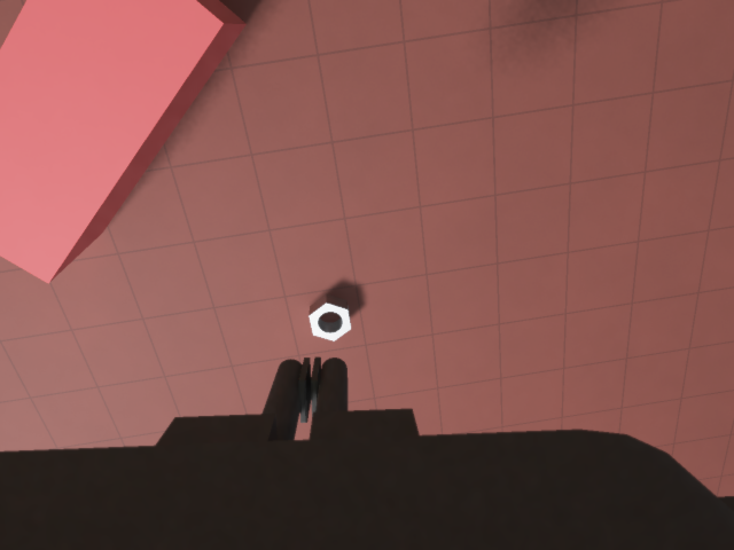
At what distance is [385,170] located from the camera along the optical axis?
0.199 metres

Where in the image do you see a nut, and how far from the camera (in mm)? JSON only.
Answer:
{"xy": [326, 327], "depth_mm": 222}

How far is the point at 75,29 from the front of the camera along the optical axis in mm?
132

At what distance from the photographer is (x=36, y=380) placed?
22.8 cm

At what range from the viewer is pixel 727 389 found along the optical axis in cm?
25.9

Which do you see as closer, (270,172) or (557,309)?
(270,172)

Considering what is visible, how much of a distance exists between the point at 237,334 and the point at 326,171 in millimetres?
81

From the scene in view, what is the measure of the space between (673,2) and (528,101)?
0.057 meters

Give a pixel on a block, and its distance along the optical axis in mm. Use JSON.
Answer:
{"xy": [93, 112], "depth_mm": 141}

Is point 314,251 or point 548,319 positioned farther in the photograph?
point 548,319

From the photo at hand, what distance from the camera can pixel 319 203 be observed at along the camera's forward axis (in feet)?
0.664

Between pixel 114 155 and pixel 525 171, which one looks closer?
pixel 114 155

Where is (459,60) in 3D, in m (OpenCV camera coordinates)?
(0.032, -0.076, 0.184)

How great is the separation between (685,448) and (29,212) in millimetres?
313

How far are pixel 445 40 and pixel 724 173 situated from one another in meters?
0.126

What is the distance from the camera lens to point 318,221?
20.6 cm

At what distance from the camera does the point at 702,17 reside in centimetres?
18.3

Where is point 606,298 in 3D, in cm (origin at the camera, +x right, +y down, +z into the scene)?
(10.6, 1.0, 23.1)

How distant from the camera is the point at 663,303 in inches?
9.21
